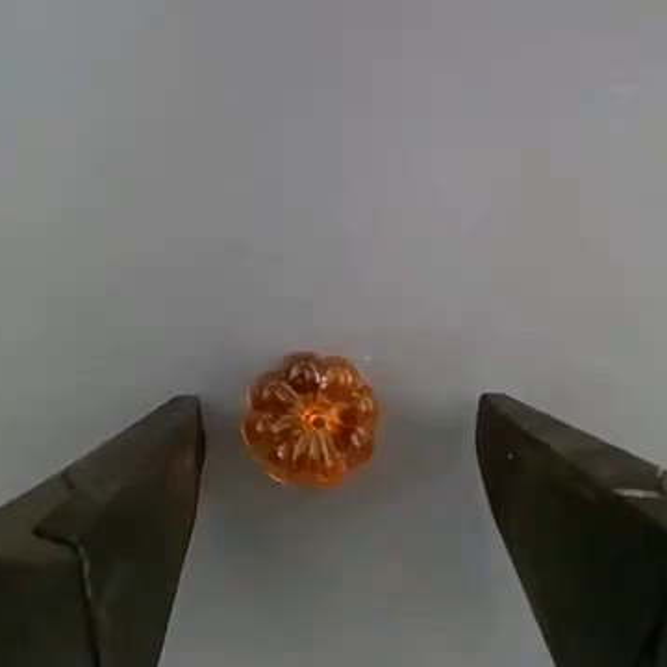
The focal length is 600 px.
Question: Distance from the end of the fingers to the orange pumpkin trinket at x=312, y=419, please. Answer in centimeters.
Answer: 0.9

